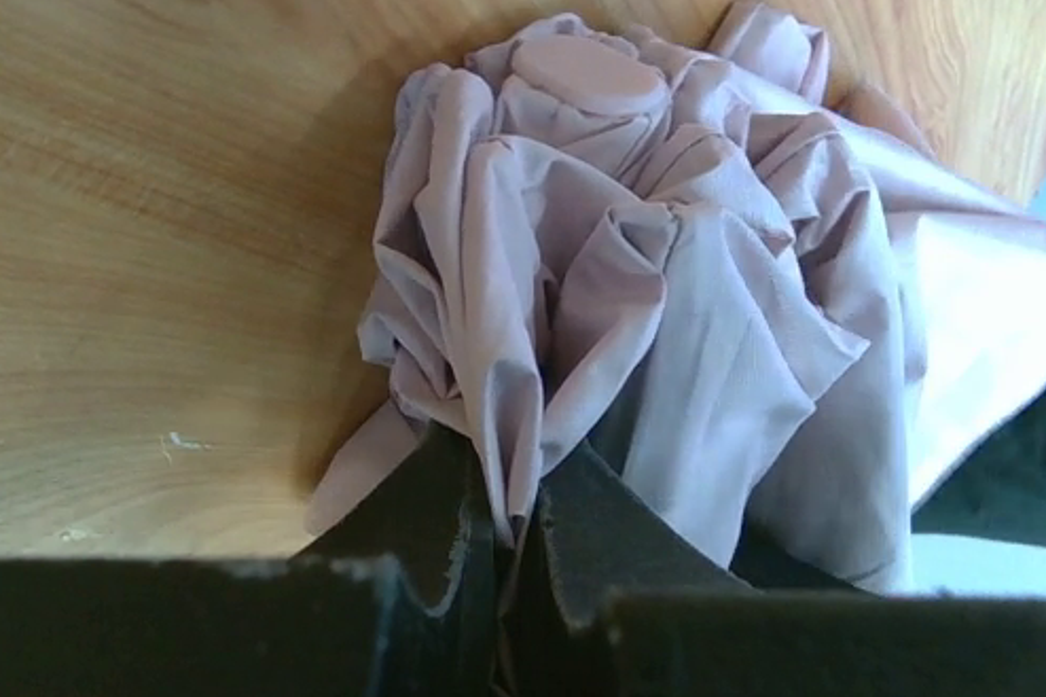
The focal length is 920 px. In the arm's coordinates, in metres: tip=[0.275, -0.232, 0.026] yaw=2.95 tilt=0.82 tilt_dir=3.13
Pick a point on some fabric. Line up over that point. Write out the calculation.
Fabric: pixel (699, 272)
Going straight down, the gripper lands at: (417, 312)
Error right in the picture ≈ 0.014 m
Error up in the picture ≈ 0.030 m
Picture right, in the arm's axes = (cos(yaw), sin(yaw)) = (cos(2.95), sin(2.95)) = (-0.982, 0.190)
Picture up, in the arm's axes = (-sin(yaw), cos(yaw)) = (-0.190, -0.982)
Move = error right × picture right + error up × picture up = 0.014 × (-0.982, 0.190) + 0.030 × (-0.190, -0.982) = (-0.019, -0.027) m
New position = tip + move = (0.275, -0.232) + (-0.019, -0.027) = (0.256, -0.259) m
Length of the move = √((-0.019)² + (-0.027)²) = 0.033 m
Lined up before moving (within 0.02 m)? 0.033 ≥ 0.02, so no
